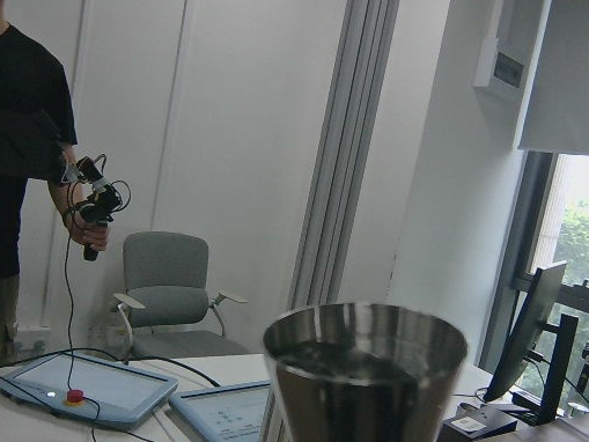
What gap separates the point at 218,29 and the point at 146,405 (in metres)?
1.964

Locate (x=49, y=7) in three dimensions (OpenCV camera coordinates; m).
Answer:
(-0.949, -0.826, 2.161)

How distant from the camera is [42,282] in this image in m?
2.339

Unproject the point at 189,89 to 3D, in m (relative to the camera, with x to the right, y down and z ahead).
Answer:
(-0.483, -0.603, 2.529)

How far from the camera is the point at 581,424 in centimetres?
124.3

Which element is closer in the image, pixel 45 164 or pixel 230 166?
pixel 45 164

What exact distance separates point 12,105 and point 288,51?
5.602 ft

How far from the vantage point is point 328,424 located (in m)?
0.197

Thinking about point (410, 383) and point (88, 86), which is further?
point (88, 86)

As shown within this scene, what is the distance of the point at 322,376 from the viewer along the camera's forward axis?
7.78 inches

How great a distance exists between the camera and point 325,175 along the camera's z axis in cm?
66.3

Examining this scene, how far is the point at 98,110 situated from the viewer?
233.2 cm

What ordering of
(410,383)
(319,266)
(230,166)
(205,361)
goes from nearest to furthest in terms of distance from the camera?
(410,383) → (319,266) → (205,361) → (230,166)

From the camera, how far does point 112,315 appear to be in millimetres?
2532

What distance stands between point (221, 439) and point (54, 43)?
1.825 m

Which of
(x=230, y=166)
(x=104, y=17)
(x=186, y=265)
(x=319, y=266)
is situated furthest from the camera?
(x=230, y=166)

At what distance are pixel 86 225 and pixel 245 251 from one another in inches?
67.03

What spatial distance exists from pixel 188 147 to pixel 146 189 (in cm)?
27.7

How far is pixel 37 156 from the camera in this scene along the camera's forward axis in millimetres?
1063

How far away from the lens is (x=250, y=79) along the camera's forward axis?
269.2cm

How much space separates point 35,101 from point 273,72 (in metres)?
1.562

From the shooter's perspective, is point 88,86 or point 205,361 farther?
point 88,86

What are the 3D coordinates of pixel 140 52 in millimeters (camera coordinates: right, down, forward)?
(-660, -723, 2379)
